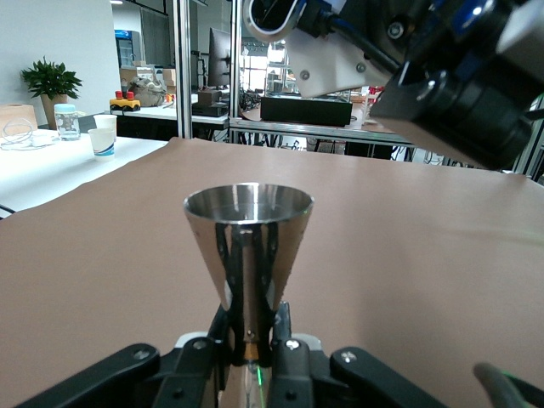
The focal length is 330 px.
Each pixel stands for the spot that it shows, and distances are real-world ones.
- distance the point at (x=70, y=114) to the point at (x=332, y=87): 119 cm
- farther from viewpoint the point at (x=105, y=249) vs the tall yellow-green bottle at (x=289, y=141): no tall yellow-green bottle in view
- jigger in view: yes
